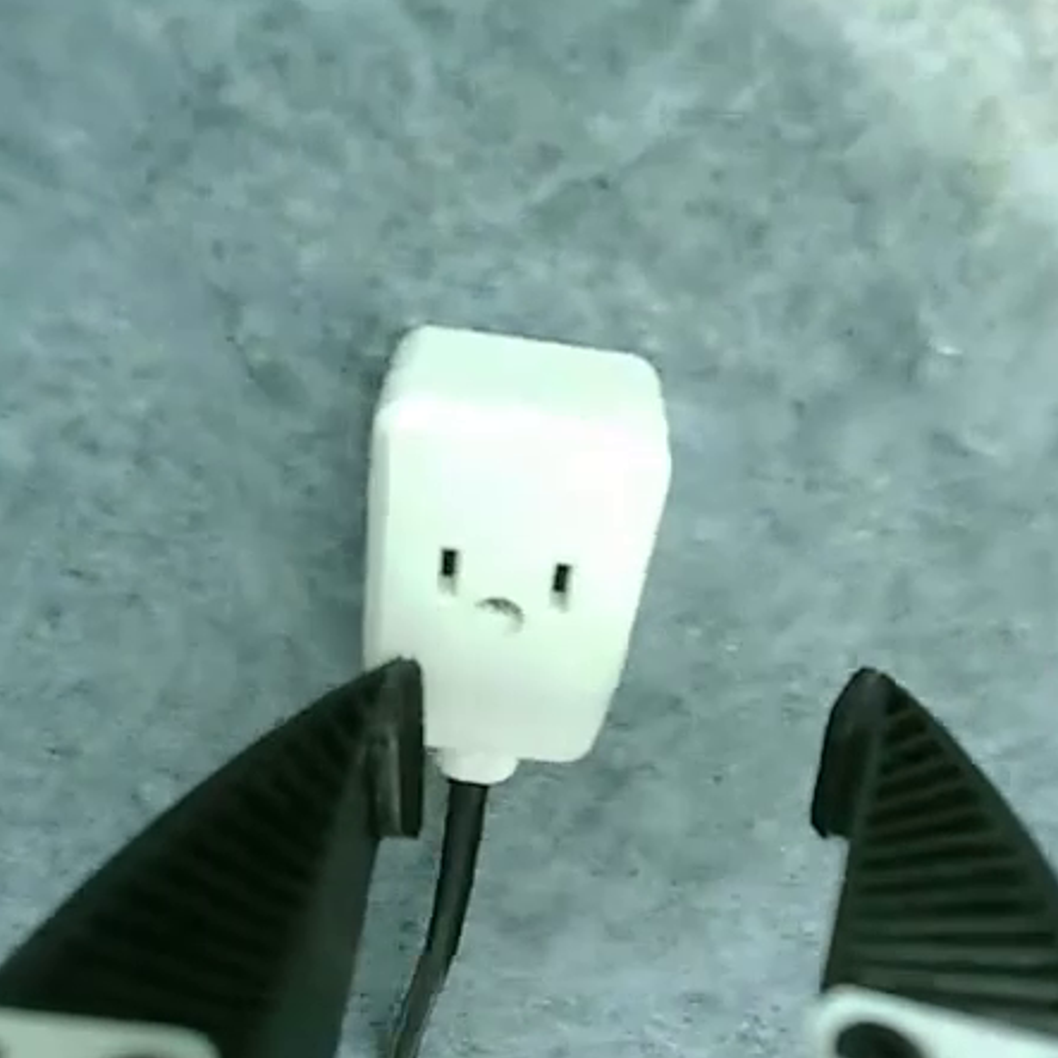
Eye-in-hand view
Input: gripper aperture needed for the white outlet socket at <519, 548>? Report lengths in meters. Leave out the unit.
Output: 0.031
